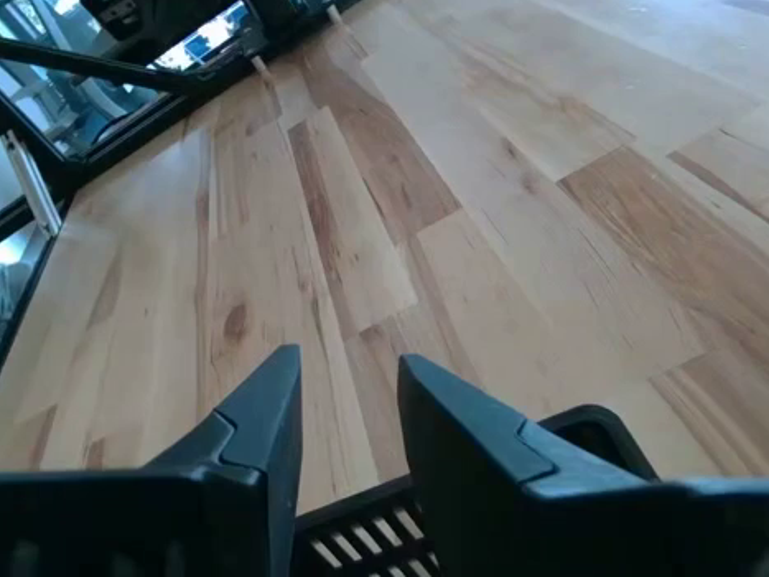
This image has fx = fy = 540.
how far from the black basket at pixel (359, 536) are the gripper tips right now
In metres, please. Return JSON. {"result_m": 0.073}
